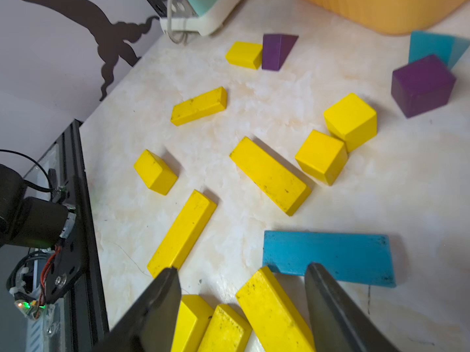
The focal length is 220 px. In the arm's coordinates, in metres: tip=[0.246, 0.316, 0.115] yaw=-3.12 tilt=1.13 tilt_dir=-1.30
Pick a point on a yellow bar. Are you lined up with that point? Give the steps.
Yellow bar: pixel (275, 315)
Spot straight below the gripper: (303, 295)
Error right in the image ≈ -0.015 m
Error up in the image ≈ -0.013 m
Image right, in the arm's axes = (cos(yaw), sin(yaw)) = (cos(-3.12), sin(-3.12)) = (-1.000, -0.022)
Image up, in the arm's axes = (-sin(yaw), cos(yaw)) = (0.022, -1.000)
Move = error right × image right + error up × image up = -0.015 × (-1.000, -0.022) + (-0.013) × (0.022, -1.000) = (0.015, 0.013) m
New position = tip + move = (0.246, 0.316) + (0.015, 0.013) = (0.261, 0.329) m
Length of the move = √(0.015² + 0.013²) = 0.01985 m
Lined up (within 0.02 m)? 0.01985 < 0.02, so yes
